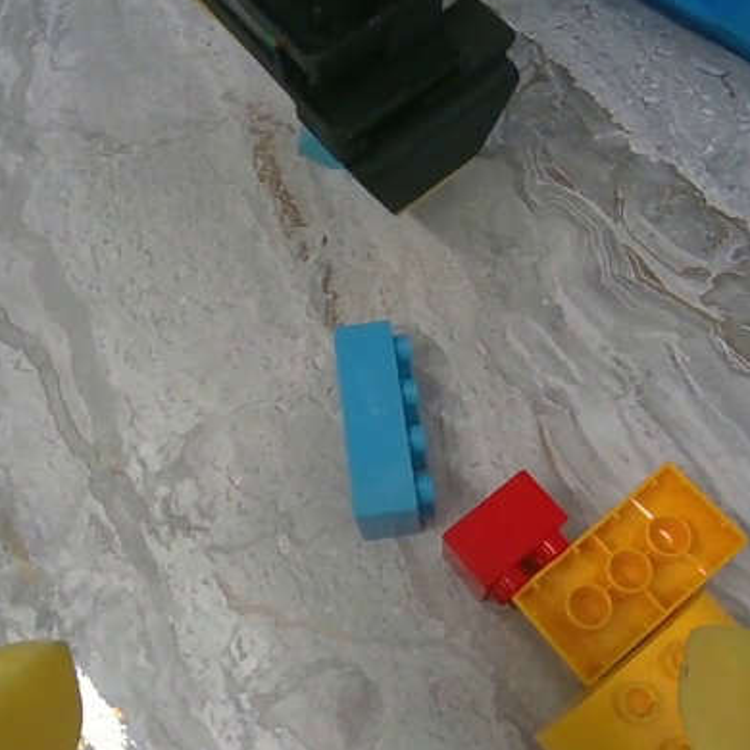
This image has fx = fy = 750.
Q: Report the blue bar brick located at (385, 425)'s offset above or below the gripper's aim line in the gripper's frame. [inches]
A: You'd move 1.5 in down.
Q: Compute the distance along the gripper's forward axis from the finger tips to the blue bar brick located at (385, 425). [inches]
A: Estimated 5.2 in.
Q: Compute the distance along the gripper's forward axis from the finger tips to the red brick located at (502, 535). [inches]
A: Estimated 4.1 in.
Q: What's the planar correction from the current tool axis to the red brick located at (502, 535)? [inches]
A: It's 1.5 in right and 2.3 in down.
